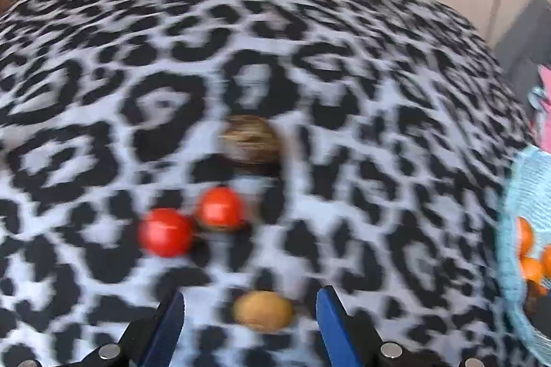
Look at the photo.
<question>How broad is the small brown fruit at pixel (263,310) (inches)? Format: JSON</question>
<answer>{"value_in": 1.3}</answer>
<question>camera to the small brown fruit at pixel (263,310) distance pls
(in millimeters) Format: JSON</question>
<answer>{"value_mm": 155}</answer>
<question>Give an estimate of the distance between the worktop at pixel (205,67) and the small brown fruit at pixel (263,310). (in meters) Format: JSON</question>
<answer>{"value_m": 0.185}</answer>
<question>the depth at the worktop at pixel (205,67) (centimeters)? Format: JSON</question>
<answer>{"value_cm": 21.5}</answer>
